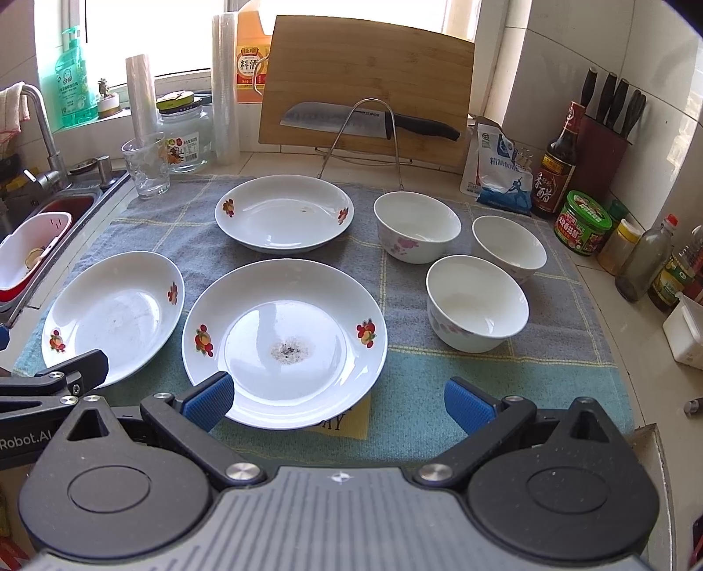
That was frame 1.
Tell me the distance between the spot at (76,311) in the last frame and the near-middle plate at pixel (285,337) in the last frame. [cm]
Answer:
25.3
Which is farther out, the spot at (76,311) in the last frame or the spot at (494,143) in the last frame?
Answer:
spot at (494,143) in the last frame
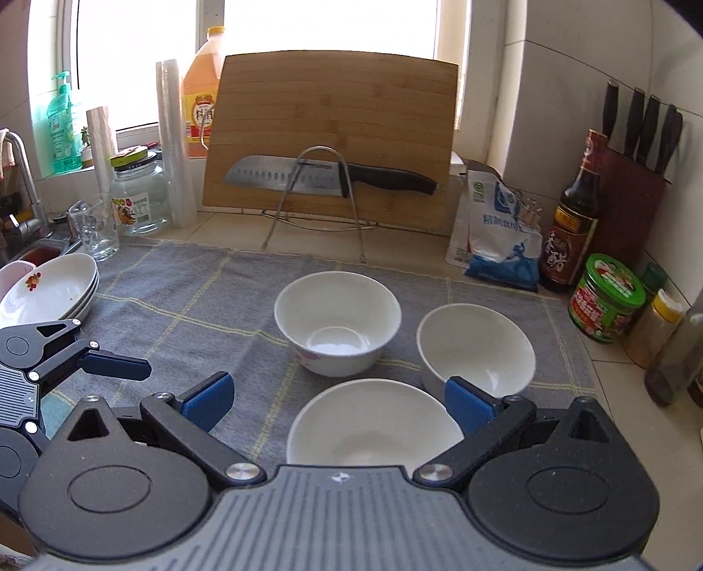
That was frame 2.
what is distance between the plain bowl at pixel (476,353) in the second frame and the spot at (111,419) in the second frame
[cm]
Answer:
29.8
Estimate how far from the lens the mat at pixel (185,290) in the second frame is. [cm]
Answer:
37.8
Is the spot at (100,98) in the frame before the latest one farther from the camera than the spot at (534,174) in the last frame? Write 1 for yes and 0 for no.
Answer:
1
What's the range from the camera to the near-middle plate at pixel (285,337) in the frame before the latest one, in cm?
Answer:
30.3
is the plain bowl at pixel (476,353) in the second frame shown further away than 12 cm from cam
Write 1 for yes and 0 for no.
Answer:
1
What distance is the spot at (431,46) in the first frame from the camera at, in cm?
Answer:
41.8
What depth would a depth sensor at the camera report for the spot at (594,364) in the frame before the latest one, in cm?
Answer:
31.0
